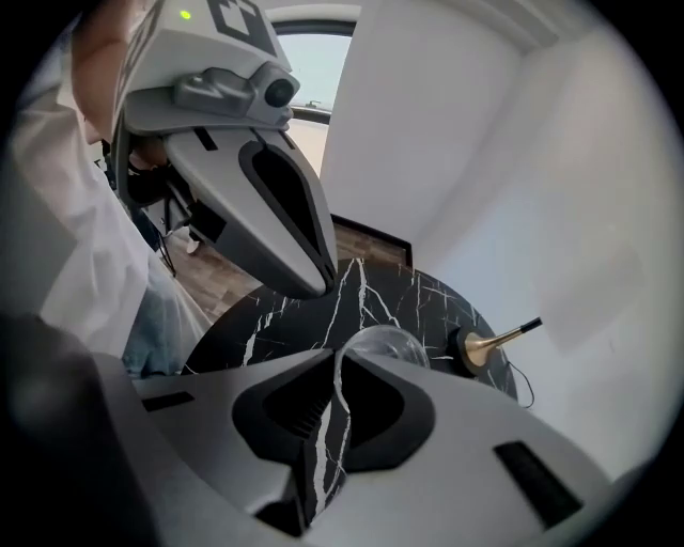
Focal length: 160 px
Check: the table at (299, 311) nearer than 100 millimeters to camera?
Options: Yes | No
No
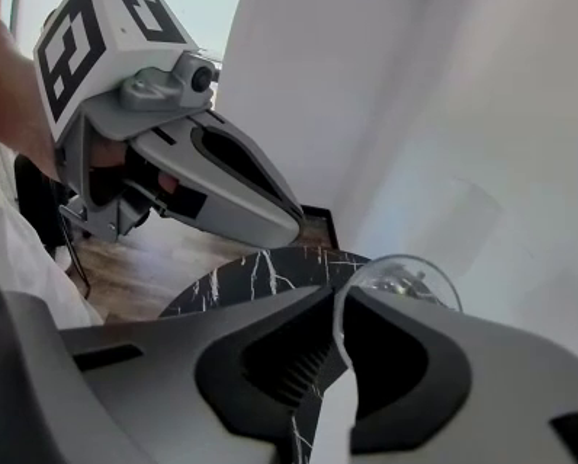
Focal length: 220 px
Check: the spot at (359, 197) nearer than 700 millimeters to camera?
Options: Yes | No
No
